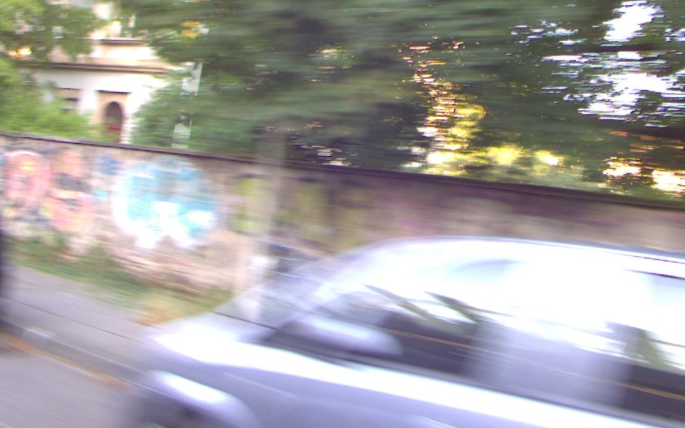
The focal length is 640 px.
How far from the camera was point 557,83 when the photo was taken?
6066mm

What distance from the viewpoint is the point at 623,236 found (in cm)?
643

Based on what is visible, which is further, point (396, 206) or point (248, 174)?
point (248, 174)

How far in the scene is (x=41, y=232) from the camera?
1137 centimetres

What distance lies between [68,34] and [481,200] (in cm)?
1528

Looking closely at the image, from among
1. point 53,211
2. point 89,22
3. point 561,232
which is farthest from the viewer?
point 89,22

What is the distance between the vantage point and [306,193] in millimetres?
8638

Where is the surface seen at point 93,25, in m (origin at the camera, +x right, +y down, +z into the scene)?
(-6.71, -4.92, 17.73)

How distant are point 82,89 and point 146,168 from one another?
12.6 metres

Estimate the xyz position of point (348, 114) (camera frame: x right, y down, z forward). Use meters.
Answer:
(0.07, -0.94, 6.30)

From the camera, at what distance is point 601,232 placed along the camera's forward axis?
655 centimetres

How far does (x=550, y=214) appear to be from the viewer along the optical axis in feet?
22.5

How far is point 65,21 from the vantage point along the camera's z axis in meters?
18.6

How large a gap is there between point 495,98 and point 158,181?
621cm

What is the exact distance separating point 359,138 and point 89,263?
4.90 metres

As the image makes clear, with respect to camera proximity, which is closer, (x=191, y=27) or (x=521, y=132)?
(x=521, y=132)

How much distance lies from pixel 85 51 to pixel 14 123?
174 inches

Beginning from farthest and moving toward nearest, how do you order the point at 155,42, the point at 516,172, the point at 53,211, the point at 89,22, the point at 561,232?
the point at 89,22 → the point at 516,172 → the point at 53,211 → the point at 155,42 → the point at 561,232

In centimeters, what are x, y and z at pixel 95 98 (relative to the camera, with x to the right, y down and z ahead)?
(-792, -359, 2106)

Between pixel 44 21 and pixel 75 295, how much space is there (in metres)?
11.7

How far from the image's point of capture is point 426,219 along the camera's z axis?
7.62 metres

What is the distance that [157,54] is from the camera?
7838 millimetres

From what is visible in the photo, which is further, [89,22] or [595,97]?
[89,22]
